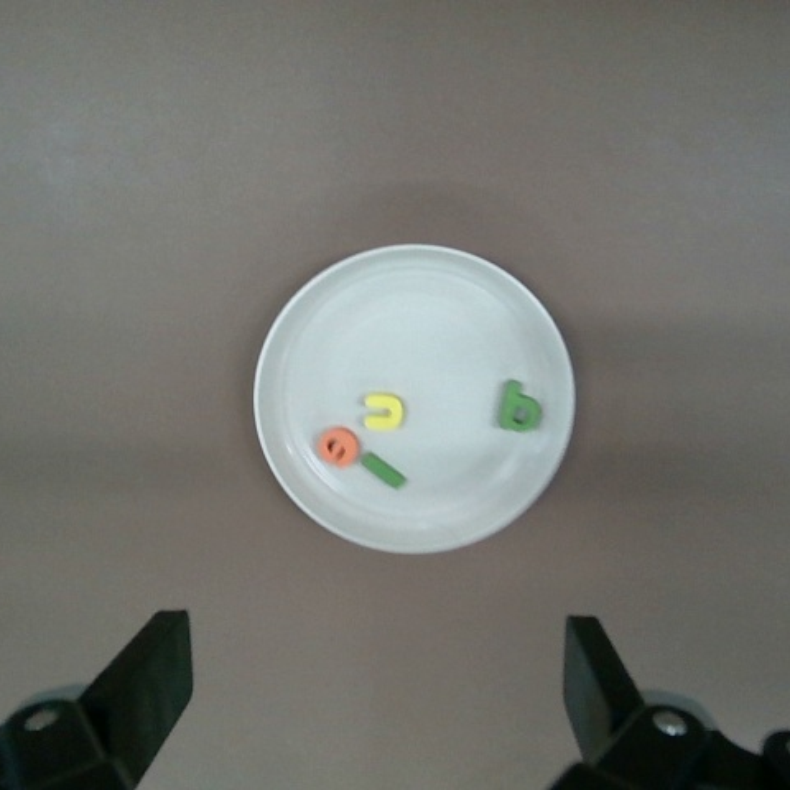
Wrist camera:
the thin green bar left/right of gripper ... left
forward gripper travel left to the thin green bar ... 26.1 centimeters
